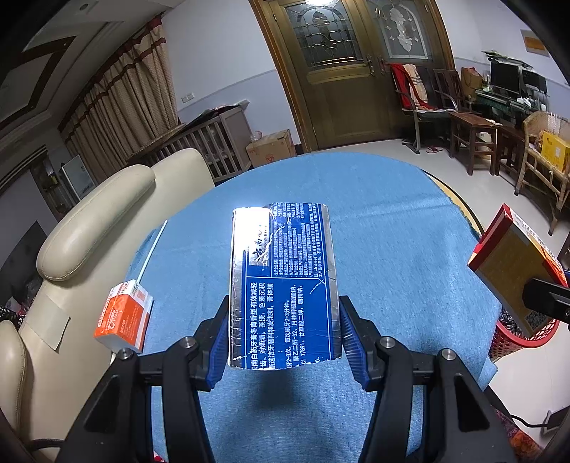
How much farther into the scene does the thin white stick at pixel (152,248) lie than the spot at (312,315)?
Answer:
roughly 18.1 in
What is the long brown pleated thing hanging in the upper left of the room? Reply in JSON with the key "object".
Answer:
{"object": "curtain"}
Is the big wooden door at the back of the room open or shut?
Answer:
Shut
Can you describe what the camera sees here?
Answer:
A black gripper holds a blue and white printed package over a table covered in blue cloth. Cream padded seating runs along the left side, and a large wooden door with decorative glass panels is at the back. Several chairs and some other furniture stand on the right.
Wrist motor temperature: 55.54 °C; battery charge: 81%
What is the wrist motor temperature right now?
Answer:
The wrist motor temperature is 55.54 °C.
